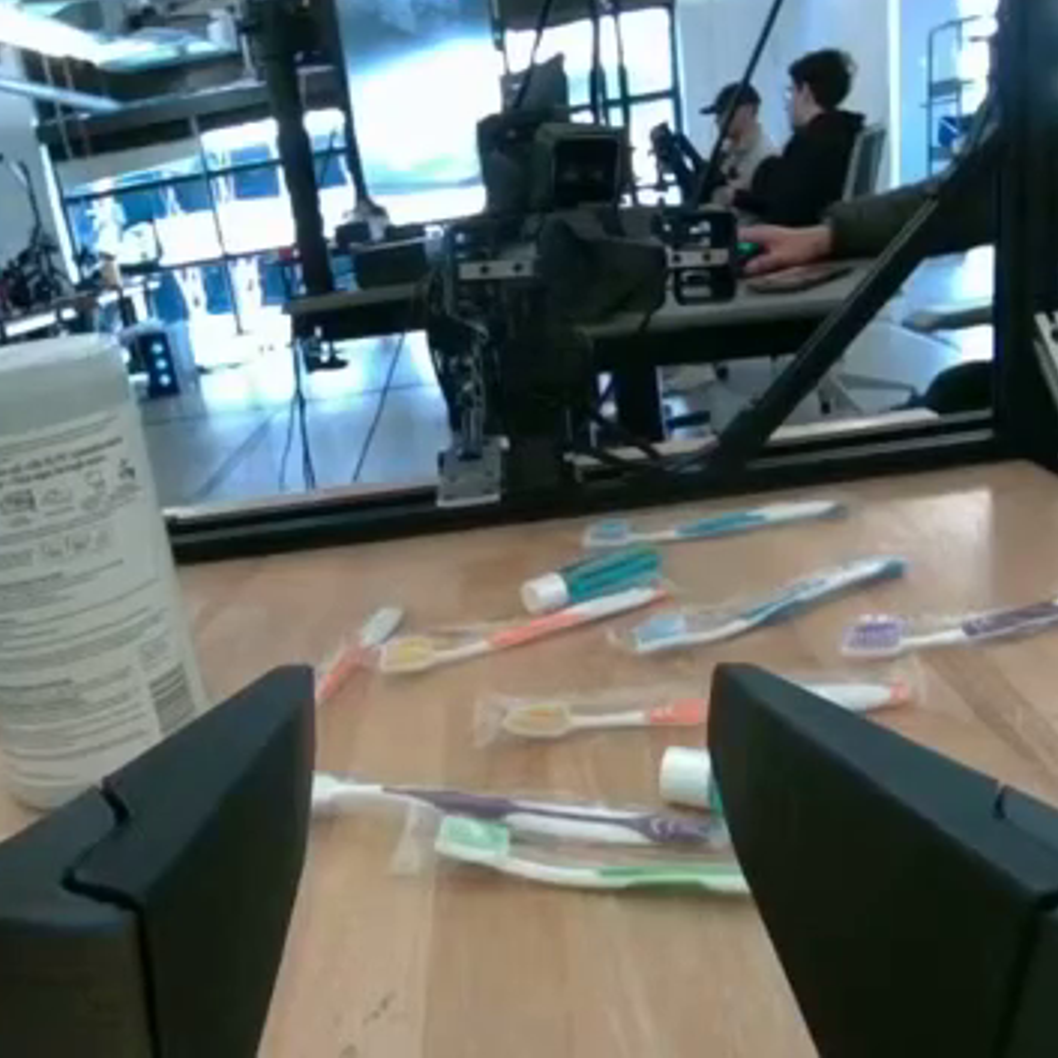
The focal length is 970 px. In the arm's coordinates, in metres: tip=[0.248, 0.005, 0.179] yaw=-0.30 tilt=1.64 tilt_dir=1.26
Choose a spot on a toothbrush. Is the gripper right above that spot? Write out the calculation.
Toothbrush: pixel (879, 636)
Where the gripper would land: below the image
Gap right in the image ~ 0.195 m
Gap up in the image ~ 0.357 m
Image right, in the arm's axes = (cos(yaw), sin(yaw)) = (cos(-0.30), sin(-0.30)) = (0.955, -0.296)
Image up, in the arm's axes = (-sin(yaw), cos(yaw)) = (0.296, 0.955)
Move = gap right * image right + gap up * image up = 0.195 * (0.955, -0.296) + 0.357 * (0.296, 0.955) = (0.292, 0.283) m
Goal = tip + move = (0.248, 0.005) + (0.292, 0.283) = (0.540, 0.288) m
Length of the move = sqrt(0.292**2 + 0.283**2) = 0.407 m
Lined up (within 0.02 m)? 0.407 >= 0.02, so no
